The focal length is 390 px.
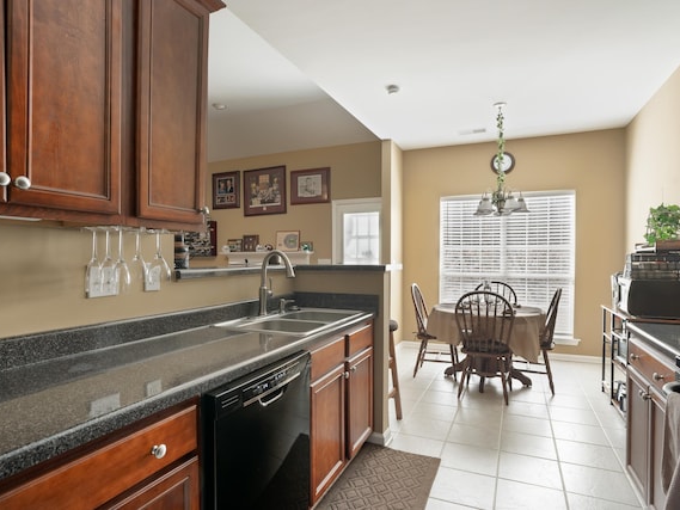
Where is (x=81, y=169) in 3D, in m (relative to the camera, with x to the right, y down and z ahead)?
(-0.81, -0.27, 1.21)

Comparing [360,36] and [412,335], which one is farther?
[412,335]

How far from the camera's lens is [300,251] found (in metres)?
5.43

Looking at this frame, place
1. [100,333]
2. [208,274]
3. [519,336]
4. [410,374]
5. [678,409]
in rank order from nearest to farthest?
[678,409] < [100,333] < [208,274] < [519,336] < [410,374]

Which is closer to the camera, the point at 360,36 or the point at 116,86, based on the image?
the point at 116,86

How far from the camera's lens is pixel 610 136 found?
15.3 ft

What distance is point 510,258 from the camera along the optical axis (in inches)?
203

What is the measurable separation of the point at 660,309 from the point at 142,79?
3.46m

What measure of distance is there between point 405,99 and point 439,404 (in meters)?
2.85

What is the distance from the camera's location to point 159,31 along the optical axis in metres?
1.50

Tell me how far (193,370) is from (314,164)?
14.7 feet

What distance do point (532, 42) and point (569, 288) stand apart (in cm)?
320

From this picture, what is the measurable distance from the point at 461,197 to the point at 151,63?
4.52 meters

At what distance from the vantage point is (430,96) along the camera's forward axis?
3738 millimetres

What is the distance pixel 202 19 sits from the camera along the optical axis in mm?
1718

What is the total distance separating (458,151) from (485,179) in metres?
0.55

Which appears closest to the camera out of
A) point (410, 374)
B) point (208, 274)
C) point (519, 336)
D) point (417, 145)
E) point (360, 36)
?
point (208, 274)

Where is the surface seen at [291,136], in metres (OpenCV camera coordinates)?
(-0.67, -1.61, 5.31)

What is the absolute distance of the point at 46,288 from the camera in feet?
4.54

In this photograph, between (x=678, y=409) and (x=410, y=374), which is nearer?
(x=678, y=409)

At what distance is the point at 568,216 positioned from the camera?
487cm

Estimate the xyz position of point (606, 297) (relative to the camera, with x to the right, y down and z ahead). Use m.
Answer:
(3.18, 0.51, 4.71)

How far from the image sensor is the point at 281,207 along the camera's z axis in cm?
568
